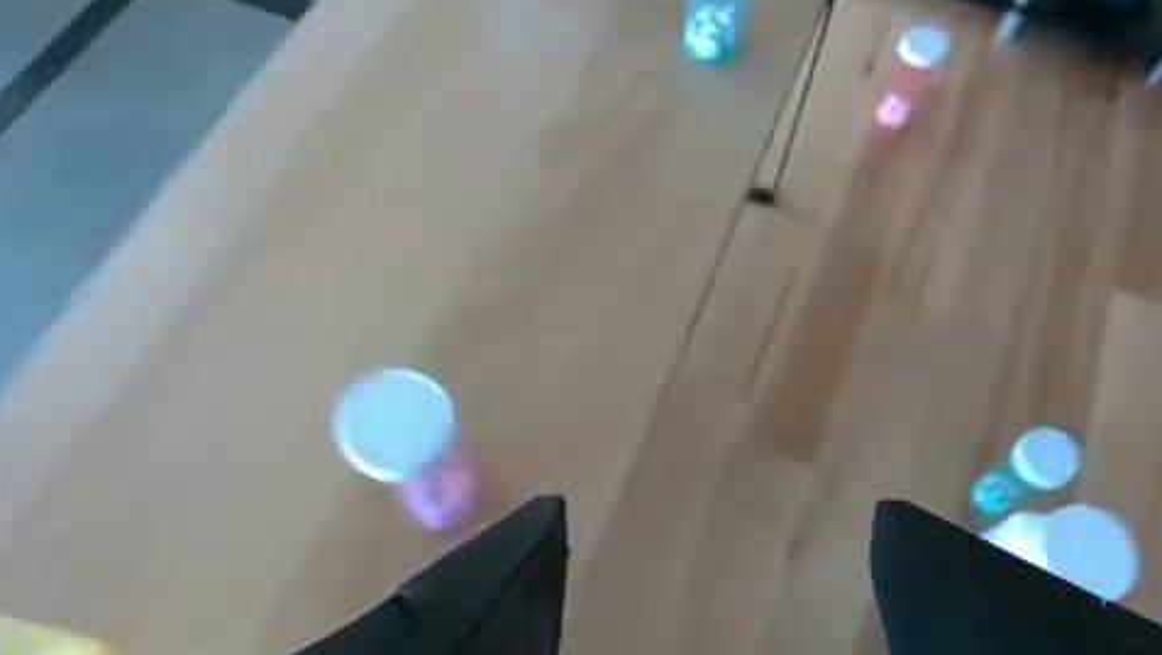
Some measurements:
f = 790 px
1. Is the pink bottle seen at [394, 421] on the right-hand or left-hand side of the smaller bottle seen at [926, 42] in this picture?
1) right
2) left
2
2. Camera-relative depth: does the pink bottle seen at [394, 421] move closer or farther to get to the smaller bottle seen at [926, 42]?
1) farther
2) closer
1
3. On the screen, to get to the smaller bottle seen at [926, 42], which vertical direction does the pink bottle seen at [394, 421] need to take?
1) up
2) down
1
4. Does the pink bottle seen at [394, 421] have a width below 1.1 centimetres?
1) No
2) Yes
1
